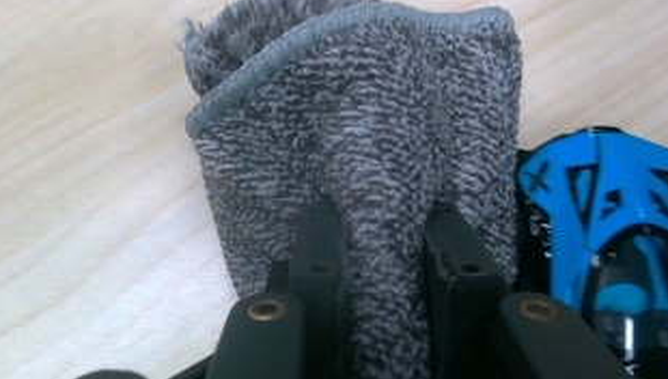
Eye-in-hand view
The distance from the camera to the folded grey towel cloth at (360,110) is 8.5 centimeters.
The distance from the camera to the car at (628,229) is 11.6 centimeters.
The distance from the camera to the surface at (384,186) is 8.3 centimeters.
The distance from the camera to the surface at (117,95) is 13.8 centimeters.
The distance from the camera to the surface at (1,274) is 12.0 centimeters.
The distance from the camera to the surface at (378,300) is 7.9 centimeters.
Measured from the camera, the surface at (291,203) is 9.2 centimeters away.
